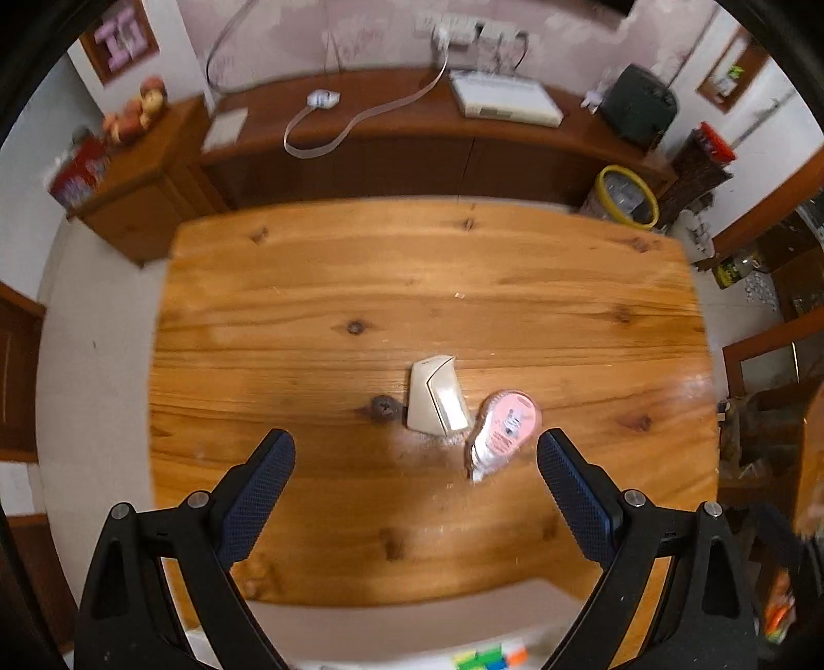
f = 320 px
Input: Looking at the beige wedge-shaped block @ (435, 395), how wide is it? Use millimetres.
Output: 41 millimetres
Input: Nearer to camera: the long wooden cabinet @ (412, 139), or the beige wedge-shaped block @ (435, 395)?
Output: the beige wedge-shaped block
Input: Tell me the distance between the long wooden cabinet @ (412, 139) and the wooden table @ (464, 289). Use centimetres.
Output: 71.2 centimetres
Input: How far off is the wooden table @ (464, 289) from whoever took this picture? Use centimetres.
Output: 26.9 centimetres
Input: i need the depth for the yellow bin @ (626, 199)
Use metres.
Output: 0.827 metres
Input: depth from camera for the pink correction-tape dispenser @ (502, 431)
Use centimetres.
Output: 22.4 centimetres
